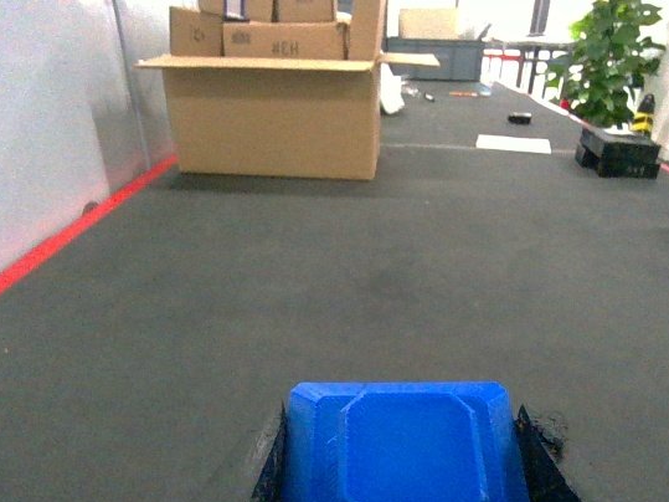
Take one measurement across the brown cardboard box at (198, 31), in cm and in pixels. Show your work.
True span ≈ 11.1 cm
Edge pixels: (170, 31), (221, 31)
Span in pixels = 221 - 170 = 51 px
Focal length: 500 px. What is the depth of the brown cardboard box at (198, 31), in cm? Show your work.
Depth = focal length × true span / span in pixels = 500 × 11.1 / 51 = 108.8 cm
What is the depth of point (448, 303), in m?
0.680
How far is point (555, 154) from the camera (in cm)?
140.5
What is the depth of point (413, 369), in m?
0.553
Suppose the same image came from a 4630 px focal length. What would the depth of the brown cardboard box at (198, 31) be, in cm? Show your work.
Depth = focal length × true span / span in pixels = 4630 × 11.1 / 51 = 1007.7 cm
